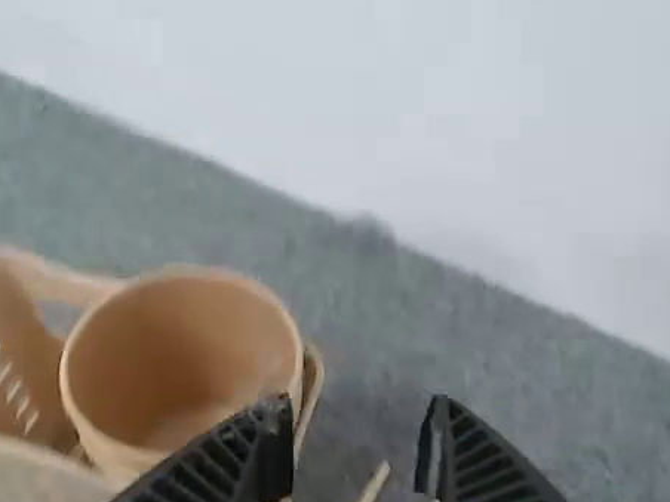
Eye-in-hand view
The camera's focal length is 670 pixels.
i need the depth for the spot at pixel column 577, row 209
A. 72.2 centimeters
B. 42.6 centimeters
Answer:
B.
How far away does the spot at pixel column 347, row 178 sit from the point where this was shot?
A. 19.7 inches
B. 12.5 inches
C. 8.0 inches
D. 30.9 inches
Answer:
A.
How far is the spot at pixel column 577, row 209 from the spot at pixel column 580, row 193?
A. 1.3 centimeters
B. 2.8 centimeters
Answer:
A.
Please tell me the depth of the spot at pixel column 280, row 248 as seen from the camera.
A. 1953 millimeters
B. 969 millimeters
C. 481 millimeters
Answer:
C.
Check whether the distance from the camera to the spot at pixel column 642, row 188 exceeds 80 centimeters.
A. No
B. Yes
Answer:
A.
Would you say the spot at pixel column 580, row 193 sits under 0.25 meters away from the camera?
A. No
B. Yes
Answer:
A.
